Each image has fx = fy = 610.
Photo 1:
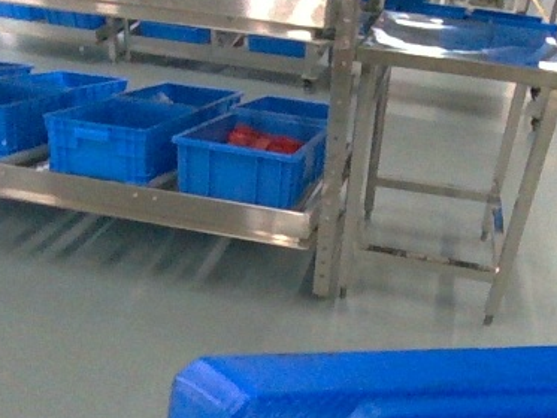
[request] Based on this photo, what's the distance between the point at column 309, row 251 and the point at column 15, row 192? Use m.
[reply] 0.96 metres
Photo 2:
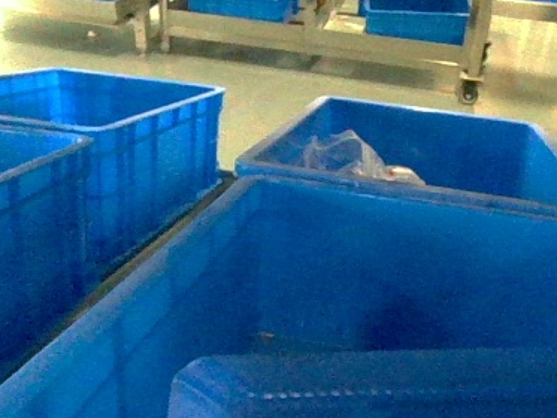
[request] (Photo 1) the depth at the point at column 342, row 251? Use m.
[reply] 1.84 metres
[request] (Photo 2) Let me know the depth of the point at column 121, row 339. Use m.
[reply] 0.30 metres
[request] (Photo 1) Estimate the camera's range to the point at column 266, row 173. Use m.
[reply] 1.63 metres
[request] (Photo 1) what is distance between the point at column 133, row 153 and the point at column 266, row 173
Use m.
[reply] 0.40 metres
